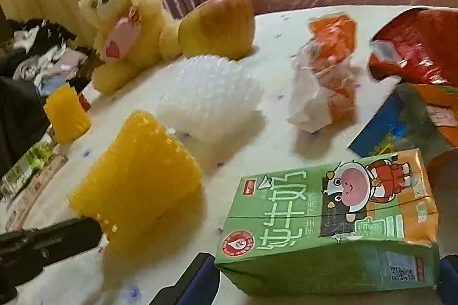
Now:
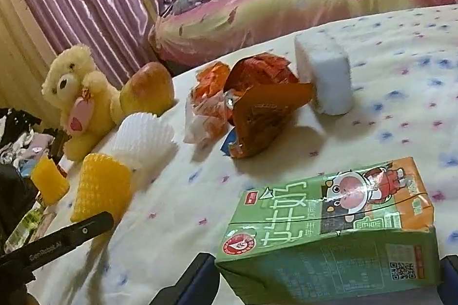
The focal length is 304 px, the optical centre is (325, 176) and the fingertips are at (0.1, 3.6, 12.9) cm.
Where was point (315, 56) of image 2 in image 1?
out of view
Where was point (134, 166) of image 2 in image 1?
[193, 135]
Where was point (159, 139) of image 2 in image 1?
[239, 104]
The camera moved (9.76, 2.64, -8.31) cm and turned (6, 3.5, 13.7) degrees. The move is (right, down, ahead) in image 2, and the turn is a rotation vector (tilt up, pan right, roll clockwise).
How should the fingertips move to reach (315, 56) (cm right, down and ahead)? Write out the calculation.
Match in image 1: out of view, so can't triangulate
Depth: about 21.0 cm
Right of the camera: about -0.7 cm
Down from the camera: about -8.8 cm
From the fingertips = (right, down, depth) - fingertips = (-0.7, -8.8, 21.0) - (0.1, 3.6, 12.9) = (-0.8, -12.4, 8.1) cm
Would closing now pinch that exact spot? no
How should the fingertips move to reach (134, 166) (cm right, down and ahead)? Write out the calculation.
Match in image 1: (193, 135)
Lens distortion: too large to triangulate
Depth: about 28.2 cm
Right of the camera: about -20.8 cm
Down from the camera: about -1.1 cm
From the fingertips = (right, down, depth) - fingertips = (-20.8, -1.1, 28.2) - (0.1, 3.6, 12.9) = (-20.9, -4.7, 15.3) cm
Would closing now pinch that exact spot? no
